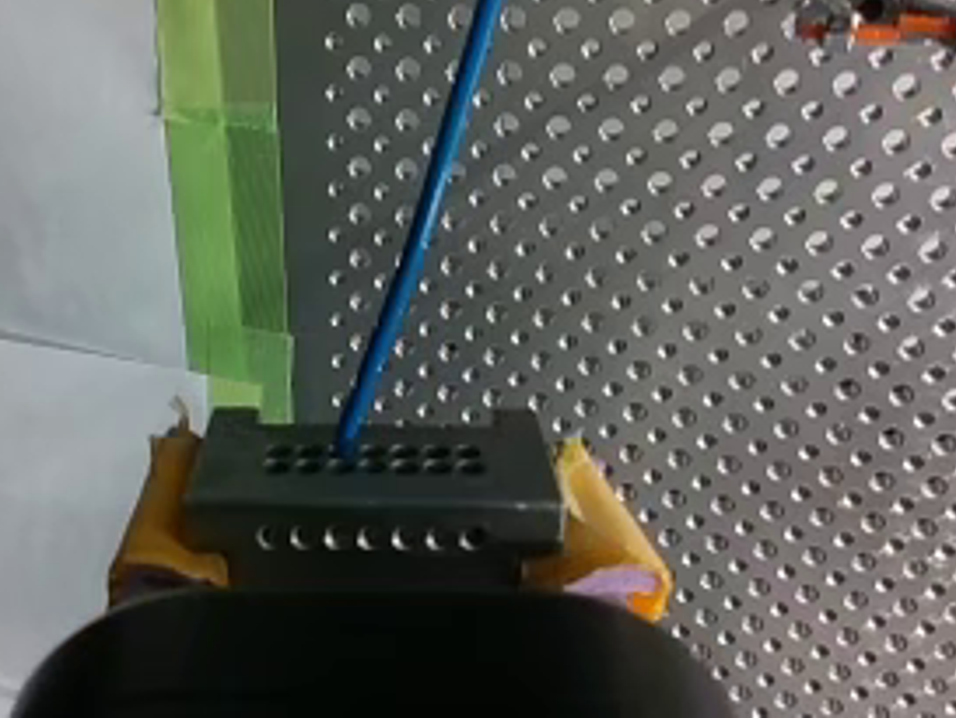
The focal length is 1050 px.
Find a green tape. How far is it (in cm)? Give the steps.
Location: (236, 183)
Opposite edges: (168, 151), (277, 146)
Apparent size = sqrt((277 - 168)^2 + (151 - 146)^2) = 109 px
True size ≈ 4.8 cm
Distance from the camera = focal length * true size / apparent size = 1050 * 4.8 / 109 = 46.2 cm
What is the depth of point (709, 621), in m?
0.485
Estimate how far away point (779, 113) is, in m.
0.389
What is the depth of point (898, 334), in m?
0.411
